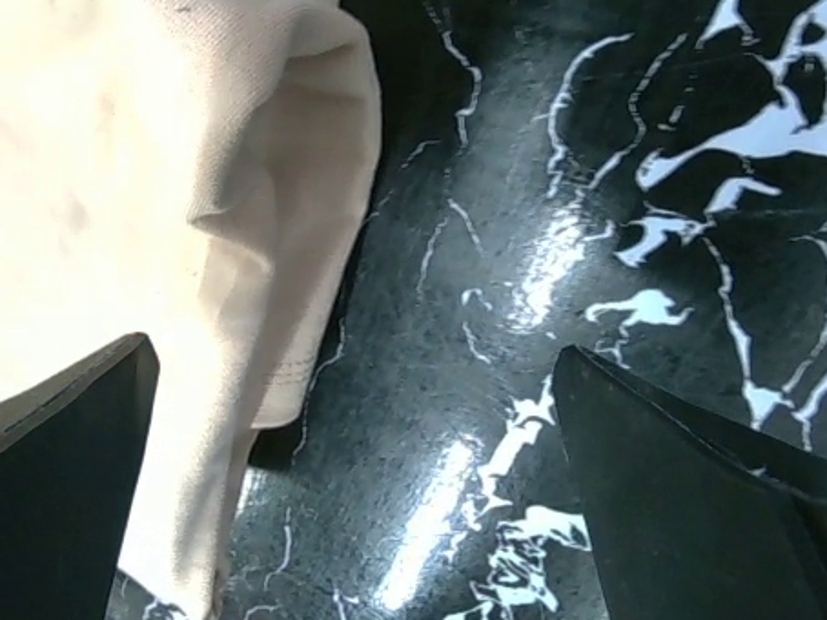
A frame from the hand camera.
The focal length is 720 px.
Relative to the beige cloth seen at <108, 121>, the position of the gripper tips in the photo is lower.
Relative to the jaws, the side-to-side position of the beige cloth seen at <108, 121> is 5.5cm left.
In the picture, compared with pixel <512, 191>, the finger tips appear lower.
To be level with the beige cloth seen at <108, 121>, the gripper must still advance 4.9cm.
